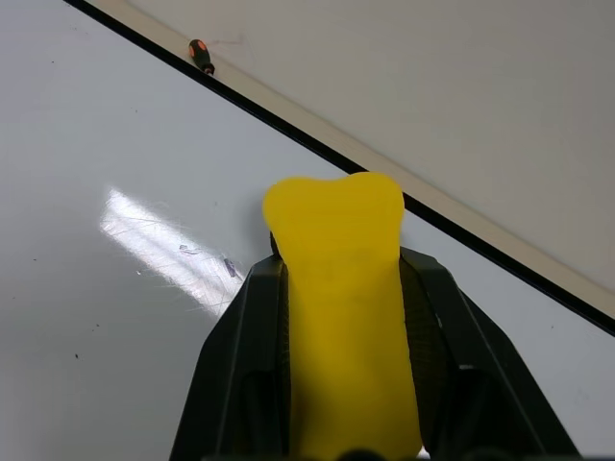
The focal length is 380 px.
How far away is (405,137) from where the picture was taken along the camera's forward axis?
13.2 cm

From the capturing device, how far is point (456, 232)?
0.393 feet

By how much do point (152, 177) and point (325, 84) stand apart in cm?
6.9

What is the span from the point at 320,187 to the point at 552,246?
3.20 inches

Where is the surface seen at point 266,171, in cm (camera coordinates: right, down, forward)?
(-1.2, -1.9, 12.3)

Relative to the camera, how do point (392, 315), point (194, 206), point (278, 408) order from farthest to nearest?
1. point (194, 206)
2. point (392, 315)
3. point (278, 408)

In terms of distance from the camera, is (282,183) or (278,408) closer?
(278,408)

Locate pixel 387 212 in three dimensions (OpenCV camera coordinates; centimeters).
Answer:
(2.2, -0.4, 9.6)

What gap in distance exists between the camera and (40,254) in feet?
0.378

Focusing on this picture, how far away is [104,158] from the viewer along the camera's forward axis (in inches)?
4.88

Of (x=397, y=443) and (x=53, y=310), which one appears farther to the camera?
(x=53, y=310)

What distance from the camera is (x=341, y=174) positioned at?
125mm

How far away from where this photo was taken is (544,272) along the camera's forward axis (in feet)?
0.388

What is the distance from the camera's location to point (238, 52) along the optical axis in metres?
0.138

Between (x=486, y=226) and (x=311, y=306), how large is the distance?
0.227 feet

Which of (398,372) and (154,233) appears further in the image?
(154,233)

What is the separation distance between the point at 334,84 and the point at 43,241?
0.110 metres

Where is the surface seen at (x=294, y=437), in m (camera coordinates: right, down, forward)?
(-0.002, 0.042, 0.077)

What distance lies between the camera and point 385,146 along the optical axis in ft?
0.427

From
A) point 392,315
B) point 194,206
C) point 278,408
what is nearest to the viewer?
point 278,408

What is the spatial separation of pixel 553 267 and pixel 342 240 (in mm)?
75

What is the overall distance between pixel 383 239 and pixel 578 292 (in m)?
0.072

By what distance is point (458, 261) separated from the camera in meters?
0.115
